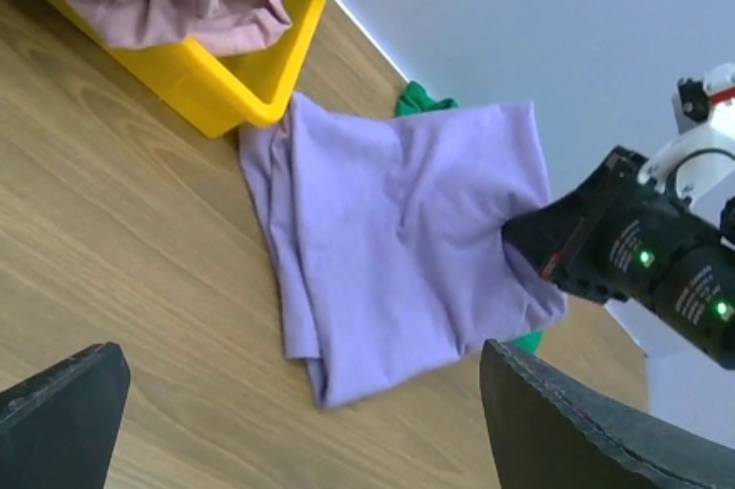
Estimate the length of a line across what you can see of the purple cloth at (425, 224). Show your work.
Physical span ≈ 22.2 cm
Endpoints: (273, 260), (548, 196)
Span in pixels = √((548 - 273)² + (260 - 196)²) = 282 px
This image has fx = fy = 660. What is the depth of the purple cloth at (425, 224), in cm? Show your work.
Depth = focal length · physical span / span in pixels = 660 · 22.2 / 282 = 52.0 cm
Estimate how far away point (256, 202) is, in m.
0.476
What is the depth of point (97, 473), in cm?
13.4
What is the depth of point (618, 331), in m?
0.932
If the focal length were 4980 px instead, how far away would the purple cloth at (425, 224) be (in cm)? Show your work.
Depth = focal length · physical span / span in pixels = 4980 · 22.2 / 282 = 392.0 cm
